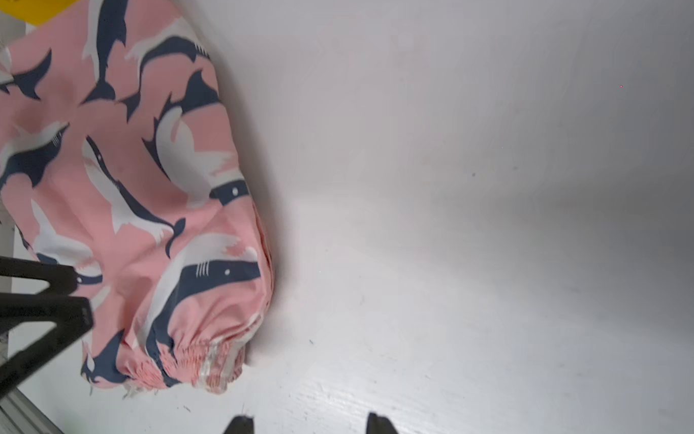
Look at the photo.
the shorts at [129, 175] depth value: 0.279 m
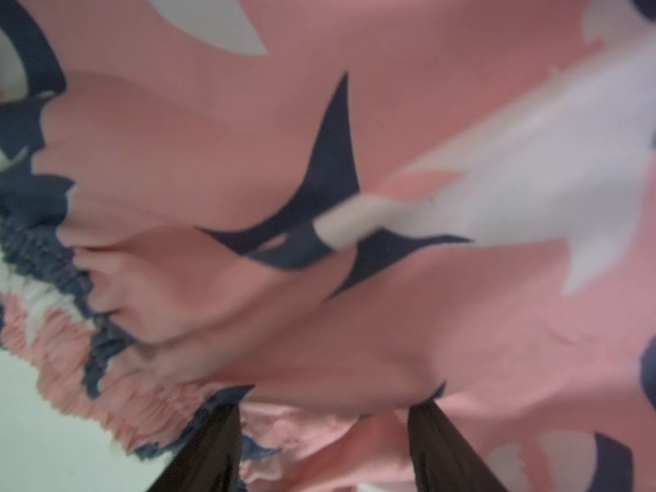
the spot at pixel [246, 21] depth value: 0.073 m
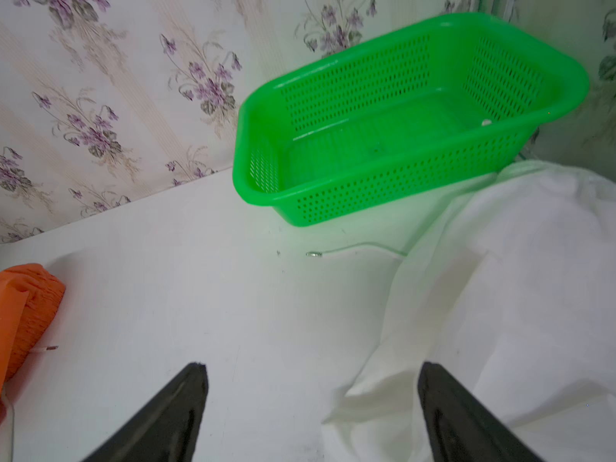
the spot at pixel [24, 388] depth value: 0.338 m
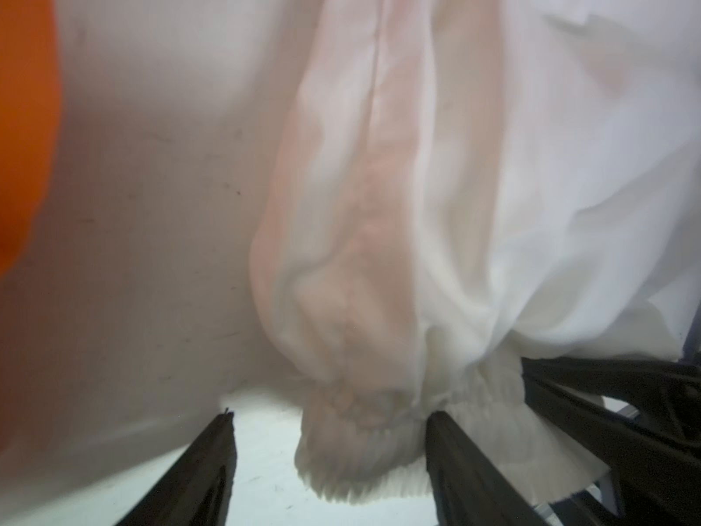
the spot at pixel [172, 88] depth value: 0.062 m
